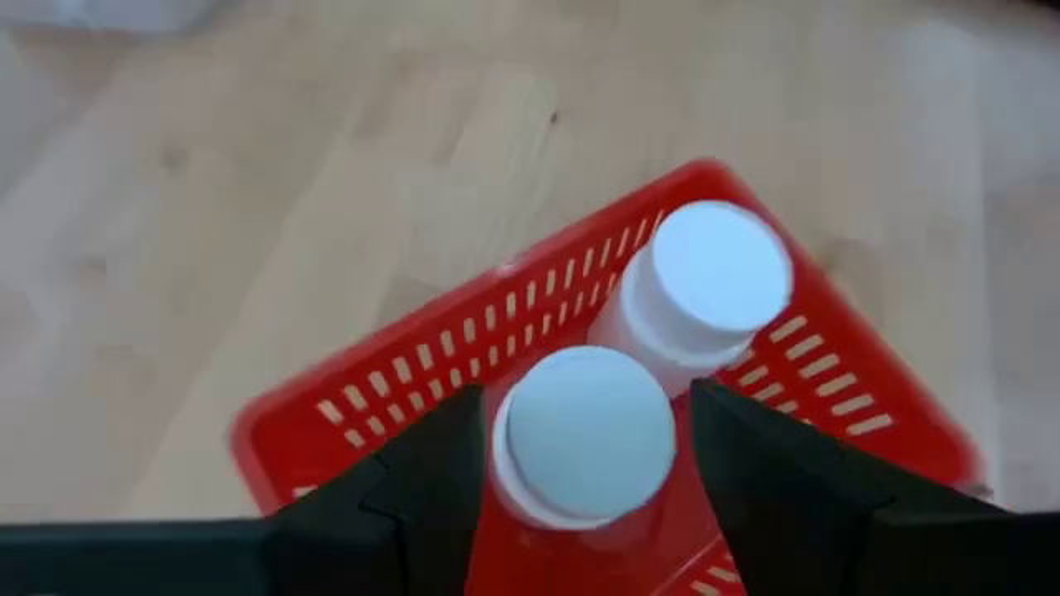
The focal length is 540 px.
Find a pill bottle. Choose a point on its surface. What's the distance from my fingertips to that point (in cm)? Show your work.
Where the fingertips would meet: pixel (584, 397), depth ≈ 11.0 cm
Pill bottle: pixel (583, 434), depth ≈ 11.0 cm
Ahead = object depth − fingertip depth = 11.0 − 11.0 = 0.0 cm
Right of the fingertips ≈ 0.0 cm
Down from the fingertips ≈ 0.8 cm
Straight-line distance = √(ahead² + right² + down²) = √(0.0² + 0.0² + 0.8²) = 0.8 cm
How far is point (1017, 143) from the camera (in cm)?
26.2
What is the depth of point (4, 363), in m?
0.171
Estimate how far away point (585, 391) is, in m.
0.114
